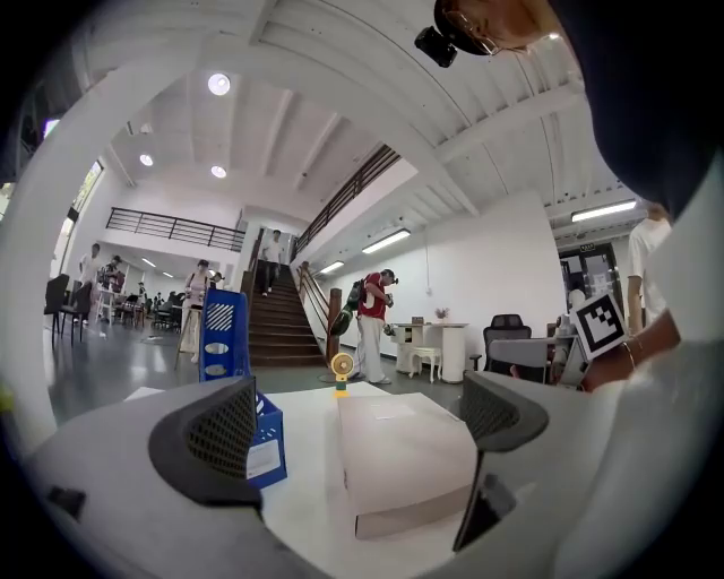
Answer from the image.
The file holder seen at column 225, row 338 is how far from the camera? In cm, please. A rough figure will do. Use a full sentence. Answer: The camera sees the file holder seen at column 225, row 338 at a depth of 33 cm.
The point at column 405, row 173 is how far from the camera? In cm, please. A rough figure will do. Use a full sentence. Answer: The camera sees the point at column 405, row 173 at a depth of 181 cm.
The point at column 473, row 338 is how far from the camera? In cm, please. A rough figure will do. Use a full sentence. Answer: The camera sees the point at column 473, row 338 at a depth of 213 cm.
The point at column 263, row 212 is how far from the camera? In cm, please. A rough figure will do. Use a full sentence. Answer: The camera sees the point at column 263, row 212 at a depth of 616 cm.
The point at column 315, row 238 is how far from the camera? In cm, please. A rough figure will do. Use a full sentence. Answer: The camera sees the point at column 315, row 238 at a depth of 421 cm.
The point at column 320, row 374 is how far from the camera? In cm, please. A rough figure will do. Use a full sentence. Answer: The camera sees the point at column 320, row 374 at a depth of 214 cm.
